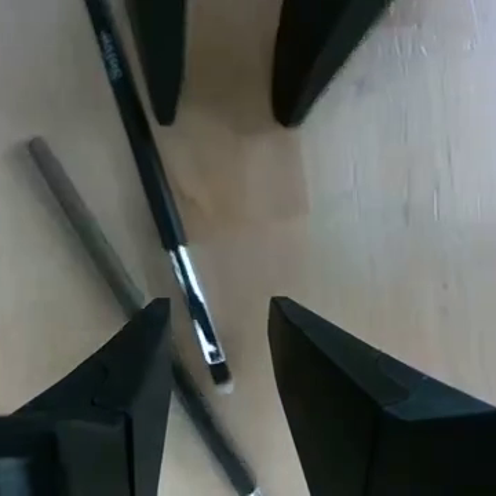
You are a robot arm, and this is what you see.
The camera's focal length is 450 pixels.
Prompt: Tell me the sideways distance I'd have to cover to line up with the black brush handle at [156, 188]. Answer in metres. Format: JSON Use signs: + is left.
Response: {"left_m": 0.018}

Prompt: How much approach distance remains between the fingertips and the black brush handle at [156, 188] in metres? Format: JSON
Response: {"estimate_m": 0.015}

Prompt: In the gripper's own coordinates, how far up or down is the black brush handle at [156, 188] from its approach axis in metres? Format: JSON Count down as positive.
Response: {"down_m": -0.029}

